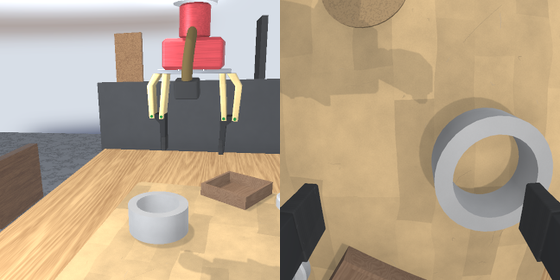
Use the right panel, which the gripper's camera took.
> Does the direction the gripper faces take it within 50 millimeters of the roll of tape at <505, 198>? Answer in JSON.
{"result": false}
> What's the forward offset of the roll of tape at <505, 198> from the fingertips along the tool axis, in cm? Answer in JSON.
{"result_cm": 13.5}
